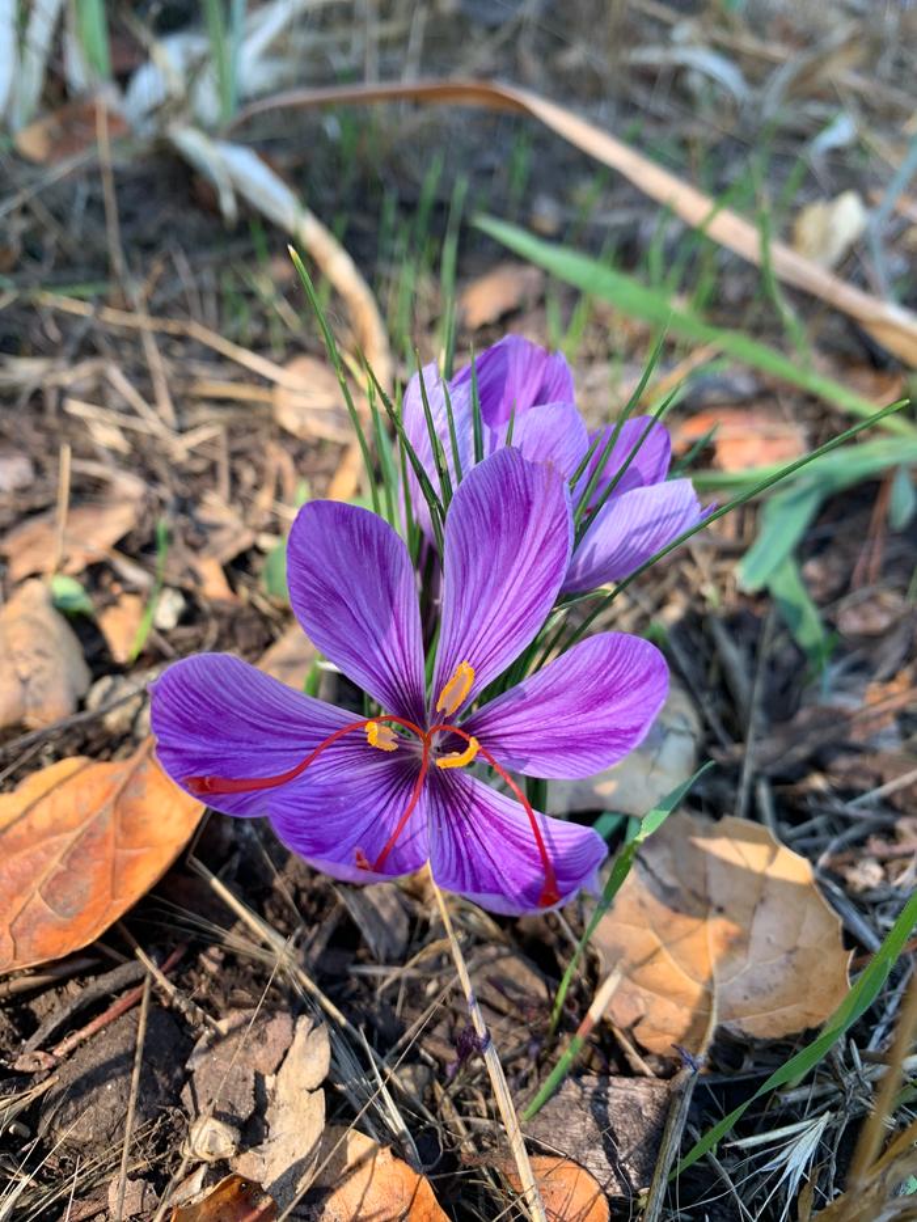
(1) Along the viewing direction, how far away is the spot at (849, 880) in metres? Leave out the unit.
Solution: 0.357
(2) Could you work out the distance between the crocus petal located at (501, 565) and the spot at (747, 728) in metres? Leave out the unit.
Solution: 0.135
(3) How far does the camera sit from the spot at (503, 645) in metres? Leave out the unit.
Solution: 0.289
